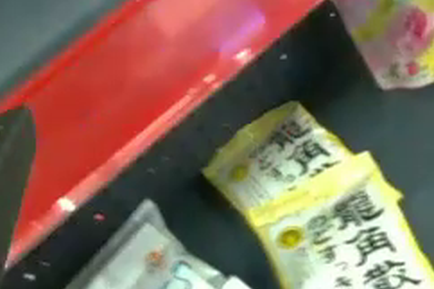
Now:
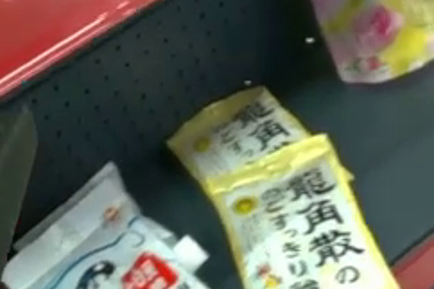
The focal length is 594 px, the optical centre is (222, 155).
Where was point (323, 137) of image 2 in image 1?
[366, 156]
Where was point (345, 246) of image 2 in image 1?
[401, 278]
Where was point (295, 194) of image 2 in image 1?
[342, 222]
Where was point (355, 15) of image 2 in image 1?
[388, 20]
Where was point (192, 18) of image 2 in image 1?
hidden
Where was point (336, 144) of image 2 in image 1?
[380, 163]
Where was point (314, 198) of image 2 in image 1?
[363, 225]
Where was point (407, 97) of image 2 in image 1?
out of view
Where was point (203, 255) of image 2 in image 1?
out of view
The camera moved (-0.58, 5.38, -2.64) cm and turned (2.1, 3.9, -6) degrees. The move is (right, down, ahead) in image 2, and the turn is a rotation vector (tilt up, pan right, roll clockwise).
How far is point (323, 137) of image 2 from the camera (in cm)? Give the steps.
Match in image 1: (366, 156)
Lens distortion: small
Corrected for the turn = (366, 156) rotated by (-2.1, -3.9, 6) degrees = (322, 190)
Shift in y = 190 - 137 = 53 px
Pixels from centre = 190 - 155 = 35 px
Depth = (focal length × move down - pixels from centre × move ahead) / shift = (594 × 5.38 - 35 × (-2.64)) / 53 = (3195.72 - (-92.4)) / 53 = 3288.12 / 53 = 62.0 cm
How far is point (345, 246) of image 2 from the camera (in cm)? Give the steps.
Match in image 1: (401, 278)
Lens distortion: small
Corrected for the turn = (401, 278) rotated by (-2.1, -3.9, 6) degrees = (344, 314)
Shift in y = 314 - 246 = 68 px
Pixels from centre = 314 - 155 = 159 px
Depth = (focal length × move down - pixels from centre × move ahead) / shift = (594 × 5.38 - 159 × (-2.64)) / 68 = (3195.72 - (-419.76)) / 68 = 3615.48 / 68 = 53.2 cm
